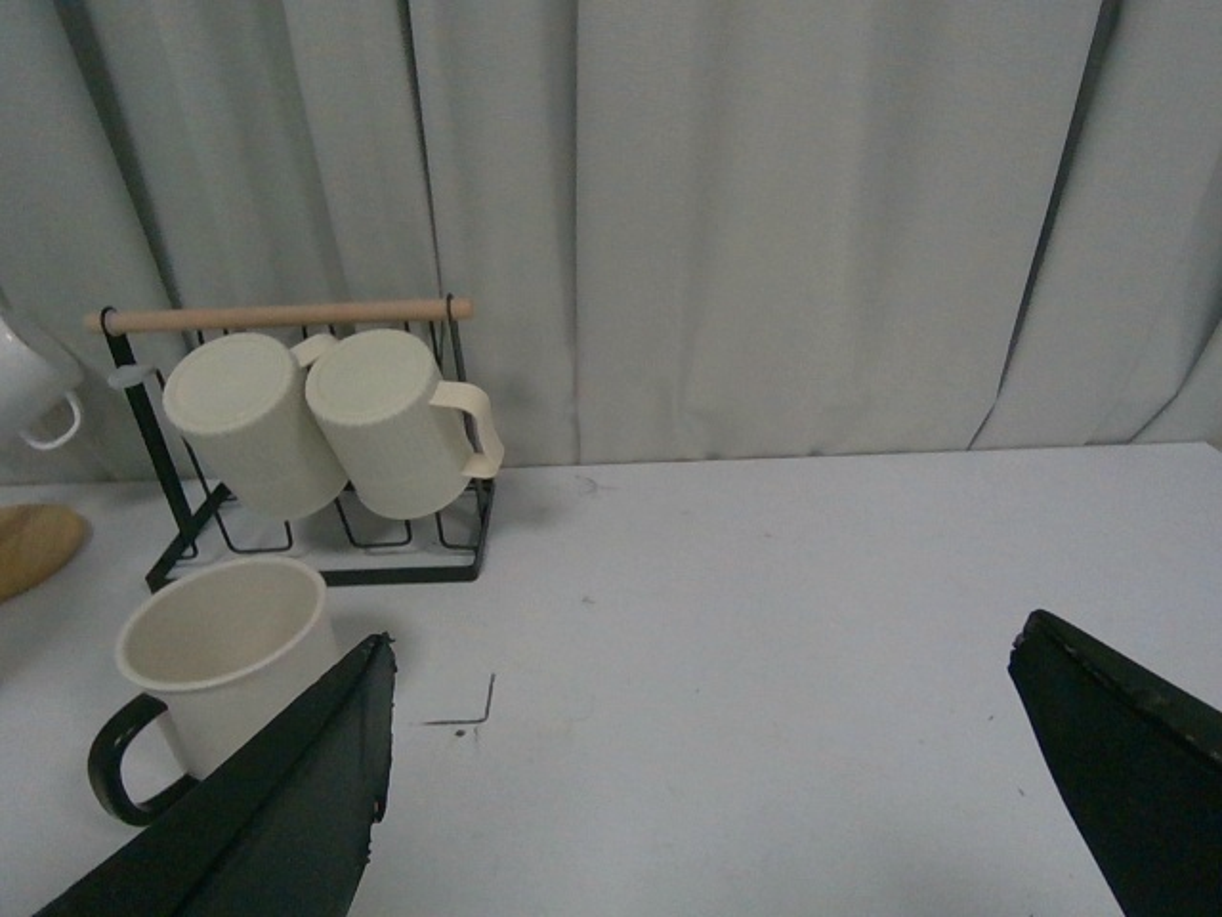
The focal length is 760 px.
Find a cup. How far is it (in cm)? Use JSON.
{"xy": [384, 405], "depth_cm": 42.3}
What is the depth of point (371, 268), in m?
0.531
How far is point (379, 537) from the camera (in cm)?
56.6
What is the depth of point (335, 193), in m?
0.497
